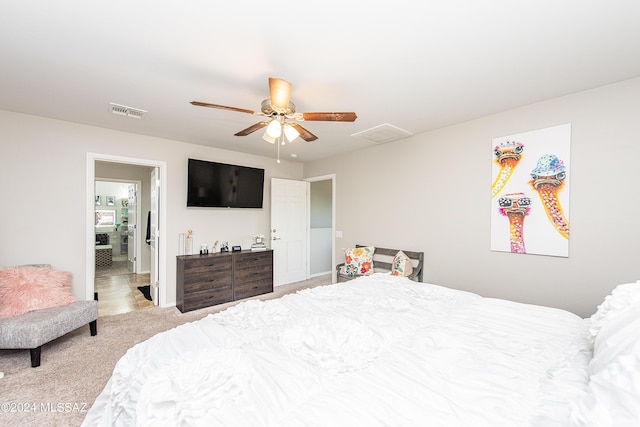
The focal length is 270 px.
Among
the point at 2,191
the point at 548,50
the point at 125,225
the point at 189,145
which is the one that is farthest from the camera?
the point at 125,225

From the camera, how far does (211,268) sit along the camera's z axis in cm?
391

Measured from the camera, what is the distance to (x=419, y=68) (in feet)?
6.73

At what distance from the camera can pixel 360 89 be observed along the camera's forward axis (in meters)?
2.38

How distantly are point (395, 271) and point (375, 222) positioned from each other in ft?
2.92

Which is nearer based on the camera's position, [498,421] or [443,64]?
[498,421]

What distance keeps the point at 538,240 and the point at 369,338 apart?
236cm

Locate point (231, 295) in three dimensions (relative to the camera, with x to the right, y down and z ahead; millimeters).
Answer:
(-1356, 1256, 4086)

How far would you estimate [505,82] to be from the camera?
2.25 meters

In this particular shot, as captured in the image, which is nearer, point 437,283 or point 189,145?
point 437,283

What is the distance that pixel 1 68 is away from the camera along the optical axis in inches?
80.6

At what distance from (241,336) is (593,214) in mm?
3058

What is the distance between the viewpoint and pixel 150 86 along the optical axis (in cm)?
234

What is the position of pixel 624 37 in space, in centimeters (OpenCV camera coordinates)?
(194, -112, 170)

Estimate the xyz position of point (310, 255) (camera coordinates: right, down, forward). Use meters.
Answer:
(-0.20, 0.89, 5.67)

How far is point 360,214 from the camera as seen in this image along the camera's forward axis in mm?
4391

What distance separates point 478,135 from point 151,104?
354 centimetres

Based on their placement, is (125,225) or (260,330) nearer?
(260,330)

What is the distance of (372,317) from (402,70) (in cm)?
184

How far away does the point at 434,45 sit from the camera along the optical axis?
5.84ft

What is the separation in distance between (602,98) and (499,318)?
88.2 inches

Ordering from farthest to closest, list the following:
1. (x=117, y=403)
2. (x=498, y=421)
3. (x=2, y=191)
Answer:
(x=2, y=191) > (x=117, y=403) > (x=498, y=421)

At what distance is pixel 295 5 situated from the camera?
146 centimetres
